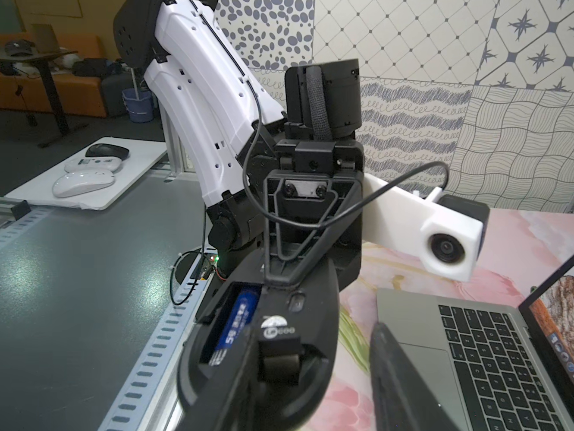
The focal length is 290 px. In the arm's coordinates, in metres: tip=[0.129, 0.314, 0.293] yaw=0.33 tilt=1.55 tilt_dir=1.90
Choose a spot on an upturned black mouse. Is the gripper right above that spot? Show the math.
Upturned black mouse: at (316, 295)
Where the gripper would land: (309, 368)
Gap right in the image ≈ 0.002 m
Gap up in the image ≈ 0.030 m
Image right, in the arm's axes = (cos(yaw), sin(yaw)) = (cos(0.33), sin(0.33)) = (0.946, 0.324)
Image up, in the arm's axes = (-sin(yaw), cos(yaw)) = (-0.324, 0.946)
Move = gap right · image right + gap up · image up = 0.002 · (0.946, 0.324) + 0.030 · (-0.324, 0.946) = (-0.008, 0.029) m
Goal = tip + move = (0.129, 0.314) + (-0.008, 0.029) = (0.121, 0.343) m
Length of the move = √((-0.008)² + 0.029²) = 0.030 m
Lined up (within 0.02 m)? 0.030 ≥ 0.02, so no
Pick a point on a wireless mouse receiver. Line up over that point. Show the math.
Wireless mouse receiver: at (280, 338)
Where the gripper would land: (309, 368)
Gap right in the image ≈ -0.012 m
Gap up in the image ≈ 0.005 m
Image right, in the arm's axes = (cos(yaw), sin(yaw)) = (cos(0.33), sin(0.33)) = (0.946, 0.324)
Image up, in the arm's axes = (-sin(yaw), cos(yaw)) = (-0.324, 0.946)
Move = gap right · image right + gap up · image up = -0.012 · (0.946, 0.324) + 0.005 · (-0.324, 0.946) = (-0.013, 0.001) m
Goal = tip + move = (0.129, 0.314) + (-0.013, 0.001) = (0.116, 0.315) m
Length of the move = √((-0.013)² + 0.001²) = 0.013 m
Lined up to begin with (within 0.02 m)? 0.013 < 0.02, so yes
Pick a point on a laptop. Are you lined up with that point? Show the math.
Laptop: at (484, 349)
Where the gripper would land: (309, 368)
Gap right in the image ≈ 0.255 m
Gap up in the image ≈ 0.185 m
Image right, in the arm's axes = (cos(yaw), sin(yaw)) = (cos(0.33), sin(0.33)) = (0.946, 0.324)
Image up, in the arm's axes = (-sin(yaw), cos(yaw)) = (-0.324, 0.946)
Move = gap right · image right + gap up · image up = 0.255 · (0.946, 0.324) + 0.185 · (-0.324, 0.946) = (0.181, 0.258) m
Goal = tip + move = (0.129, 0.314) + (0.181, 0.258) = (0.310, 0.572) m
Length of the move = √(0.181² + 0.258²) = 0.315 m
Lined up (within 0.02 m)? 0.315 ≥ 0.02, so no
